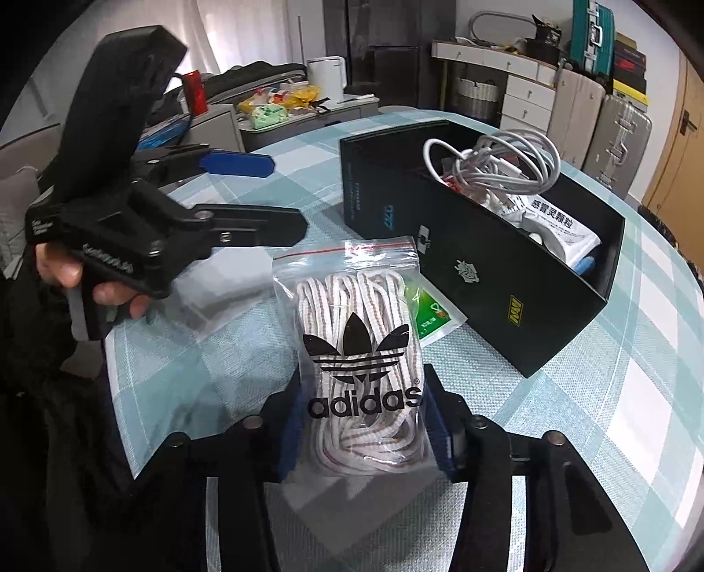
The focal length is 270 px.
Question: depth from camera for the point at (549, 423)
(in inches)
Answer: The point at (549, 423) sits about 4.5 inches away.

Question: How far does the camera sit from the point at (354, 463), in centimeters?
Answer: I'd say 8.8 centimeters.

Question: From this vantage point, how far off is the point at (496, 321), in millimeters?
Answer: 132 millimeters or so.

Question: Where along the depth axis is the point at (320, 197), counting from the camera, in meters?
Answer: Depth: 0.240 meters.

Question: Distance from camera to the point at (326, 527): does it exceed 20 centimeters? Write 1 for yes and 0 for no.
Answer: 0

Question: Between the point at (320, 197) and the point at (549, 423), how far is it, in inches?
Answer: It's about 10.0 inches.

